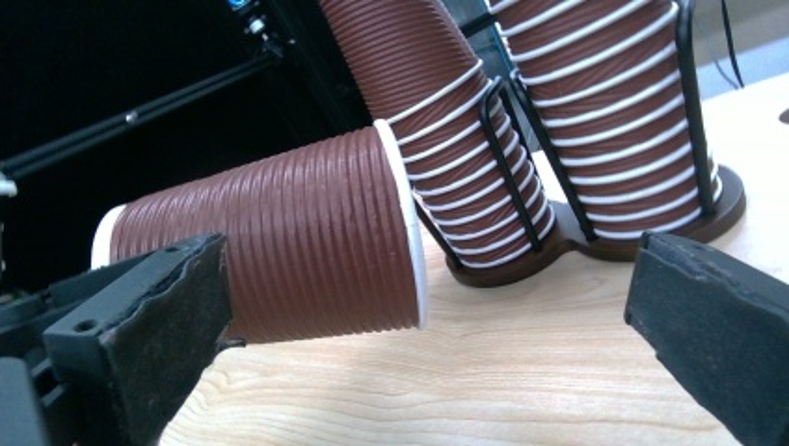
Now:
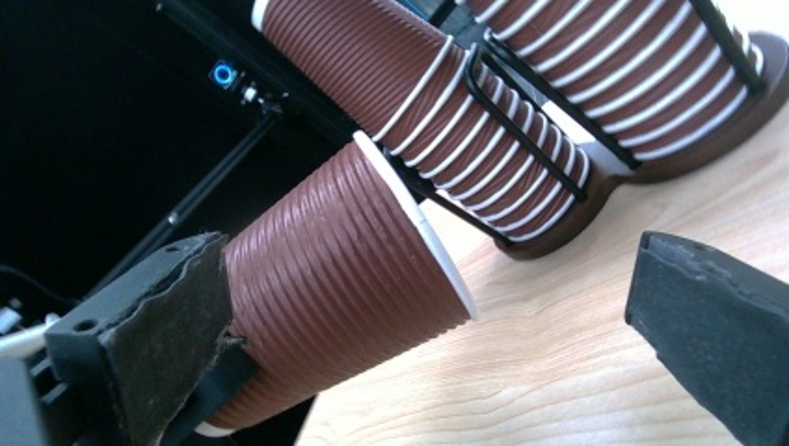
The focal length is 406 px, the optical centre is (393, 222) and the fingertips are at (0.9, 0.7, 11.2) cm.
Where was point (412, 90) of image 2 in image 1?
[430, 95]
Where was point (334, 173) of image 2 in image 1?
[347, 149]
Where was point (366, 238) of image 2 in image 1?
[357, 220]
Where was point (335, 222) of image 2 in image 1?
[334, 194]
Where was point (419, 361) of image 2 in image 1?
[338, 343]
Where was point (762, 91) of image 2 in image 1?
[711, 216]
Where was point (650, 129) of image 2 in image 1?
[616, 212]
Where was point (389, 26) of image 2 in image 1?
[432, 29]
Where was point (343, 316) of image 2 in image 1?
[308, 283]
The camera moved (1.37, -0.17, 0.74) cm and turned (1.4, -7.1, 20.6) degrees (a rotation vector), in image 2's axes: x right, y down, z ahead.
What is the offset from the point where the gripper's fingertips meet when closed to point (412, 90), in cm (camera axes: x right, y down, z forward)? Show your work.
In image 1: (430, 95)
Lens distortion: small
Without the rotation = (430, 95) rotated by (-1.4, 7.1, -20.6) degrees = (434, 90)
Parallax in x = 434 - 412 = 22 px
Pixels from centre = 434 - 393 = 41 px
Depth = (focal length · move right - pixels from centre · move ahead) / parallax = (406 · 1.37 - 41 · 0.74) / 22 = (556.22 - 30.34) / 22 = 525.88 / 22 = 23.9 cm
Right of the camera = (x - centre x) · depth / focal length = (412 - 393) · 23.9 / 406 = 1.1 cm
Down from the camera = (y - centre y) · depth / focal length = (90 - 222) · 23.9 / 406 = -7.8 cm
Offset = (right, down, depth) - fingertips = (1.1, -7.8, 23.9) - (0.9, 0.7, 11.2) = (0.2, -8.5, 12.7) cm
Is that point where the fingertips would close? no
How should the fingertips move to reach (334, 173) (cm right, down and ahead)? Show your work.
In image 1: (347, 149)
Lens distortion: small
Without the rotation = (347, 149) rotated by (-1.4, 7.1, -20.6) degrees = (376, 171)
Parallax in x = 376 - 334 = 42 px
Pixels from centre = 376 - 393 = -17 px
Depth = (focal length · move right - pixels from centre · move ahead) / parallax = (406 · 1.37 - (-17) · 0.74) / 42 = (556.22 - (-12.58)) / 42 = 568.8 / 42 = 13.5 cm
Right of the camera = (x - centre x) · depth / focal length = (334 - 393) · 13.5 / 406 = -2.0 cm
Down from the camera = (y - centre y) · depth / focal length = (173 - 222) · 13.5 / 406 = -1.6 cm
Offset = (right, down, depth) - fingertips = (-2.0, -1.6, 13.5) - (0.9, 0.7, 11.2) = (-2.9, -2.3, 2.3) cm
Is that point where the fingertips would close? no
